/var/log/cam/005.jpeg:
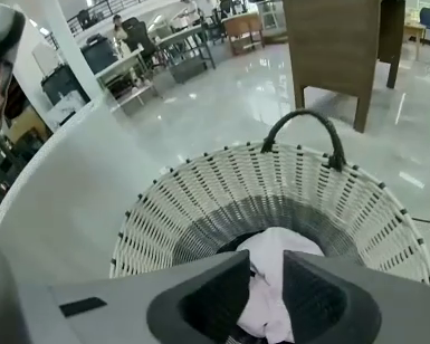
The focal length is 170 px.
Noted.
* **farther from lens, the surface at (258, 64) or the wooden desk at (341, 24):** The surface at (258, 64).
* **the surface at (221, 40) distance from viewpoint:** 3.77 m.
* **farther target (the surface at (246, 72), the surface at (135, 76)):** The surface at (135, 76).
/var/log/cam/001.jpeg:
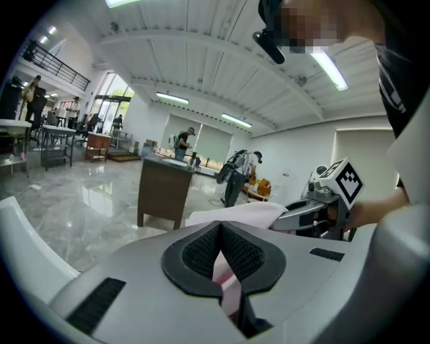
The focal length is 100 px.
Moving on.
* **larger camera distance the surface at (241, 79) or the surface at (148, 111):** The surface at (148, 111).
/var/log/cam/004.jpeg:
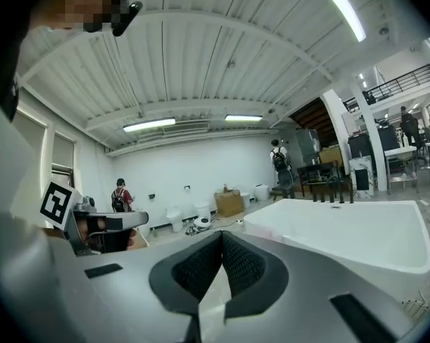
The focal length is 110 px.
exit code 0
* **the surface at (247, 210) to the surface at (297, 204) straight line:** 2.03 m.
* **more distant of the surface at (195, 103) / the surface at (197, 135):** The surface at (197, 135).
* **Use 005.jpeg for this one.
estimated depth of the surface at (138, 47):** 2.91 m.
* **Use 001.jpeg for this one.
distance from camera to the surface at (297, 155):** 2.59 m.
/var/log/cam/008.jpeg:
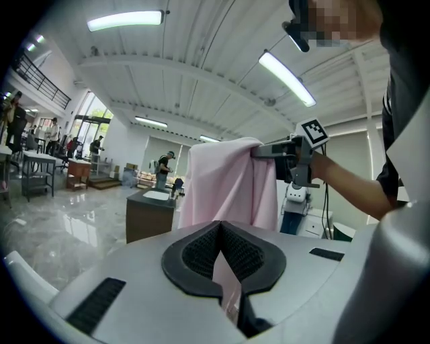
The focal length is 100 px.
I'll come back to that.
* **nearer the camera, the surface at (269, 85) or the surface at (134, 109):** The surface at (269, 85).
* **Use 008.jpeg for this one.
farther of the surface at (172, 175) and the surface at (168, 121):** The surface at (172, 175).
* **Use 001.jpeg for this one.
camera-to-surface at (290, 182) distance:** 2.61 m.
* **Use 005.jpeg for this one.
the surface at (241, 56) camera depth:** 2.90 m.
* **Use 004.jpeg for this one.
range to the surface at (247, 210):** 3.03 m.
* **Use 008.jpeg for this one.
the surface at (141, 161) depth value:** 4.18 m.
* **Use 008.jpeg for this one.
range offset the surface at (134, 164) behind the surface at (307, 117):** 2.12 m.
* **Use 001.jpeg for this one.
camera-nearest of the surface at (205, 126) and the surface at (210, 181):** The surface at (210, 181).
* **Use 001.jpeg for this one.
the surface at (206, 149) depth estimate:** 4.98 m.
